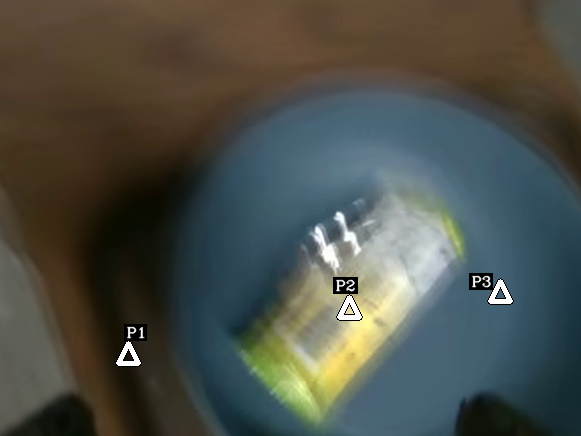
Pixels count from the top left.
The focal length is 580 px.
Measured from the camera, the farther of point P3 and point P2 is point P3.
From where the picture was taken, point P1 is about 26.5 centimetres away.
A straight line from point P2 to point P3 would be 9.2 centimetres long.
